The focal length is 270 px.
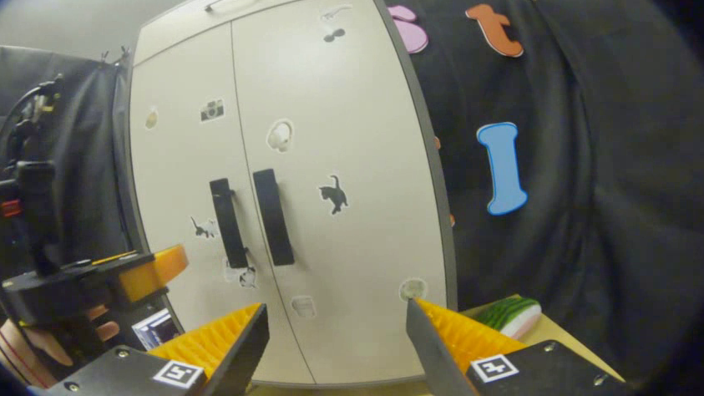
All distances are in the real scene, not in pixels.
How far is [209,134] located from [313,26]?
0.263m

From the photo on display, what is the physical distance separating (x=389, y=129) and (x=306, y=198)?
15.7 cm

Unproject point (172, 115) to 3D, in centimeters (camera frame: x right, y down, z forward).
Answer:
(-31.2, -16.5, 36.8)

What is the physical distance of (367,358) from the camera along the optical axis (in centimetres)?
38.7

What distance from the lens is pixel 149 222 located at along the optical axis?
0.390m

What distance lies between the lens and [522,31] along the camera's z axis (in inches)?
24.29

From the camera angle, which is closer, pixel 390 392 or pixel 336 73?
pixel 336 73

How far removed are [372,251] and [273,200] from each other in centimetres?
15.7

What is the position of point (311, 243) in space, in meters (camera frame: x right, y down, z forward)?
(-0.058, 0.074, 0.371)

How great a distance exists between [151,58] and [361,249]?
0.598 metres

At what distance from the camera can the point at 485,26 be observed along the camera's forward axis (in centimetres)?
63.2

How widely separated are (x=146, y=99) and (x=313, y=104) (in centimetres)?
35.2

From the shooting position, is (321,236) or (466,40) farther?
(466,40)

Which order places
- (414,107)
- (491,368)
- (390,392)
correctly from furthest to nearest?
(390,392) > (414,107) > (491,368)

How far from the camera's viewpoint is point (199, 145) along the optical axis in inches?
14.53

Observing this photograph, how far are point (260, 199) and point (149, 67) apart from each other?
0.426 meters

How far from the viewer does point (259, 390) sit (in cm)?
47.5

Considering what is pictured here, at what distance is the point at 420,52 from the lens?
664mm

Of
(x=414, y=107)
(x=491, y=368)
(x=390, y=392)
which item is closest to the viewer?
(x=491, y=368)

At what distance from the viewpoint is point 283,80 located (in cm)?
35.3

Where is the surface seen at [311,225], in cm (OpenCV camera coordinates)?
(-5.7, 4.3, 36.9)

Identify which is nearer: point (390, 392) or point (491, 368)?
point (491, 368)

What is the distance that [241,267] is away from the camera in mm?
350
